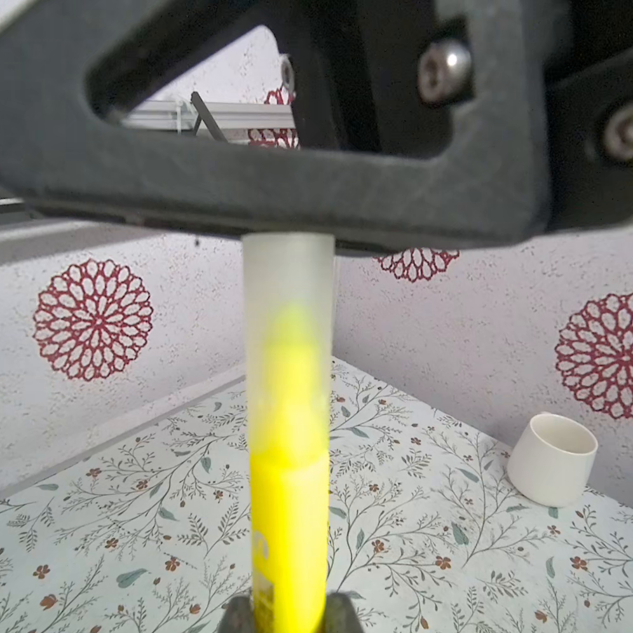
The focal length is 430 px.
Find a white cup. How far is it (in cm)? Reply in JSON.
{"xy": [551, 461], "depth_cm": 54.8}
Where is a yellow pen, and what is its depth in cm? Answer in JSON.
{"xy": [290, 525], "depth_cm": 7.7}
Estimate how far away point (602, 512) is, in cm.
57.3
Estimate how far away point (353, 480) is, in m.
0.604
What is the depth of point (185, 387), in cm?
77.6
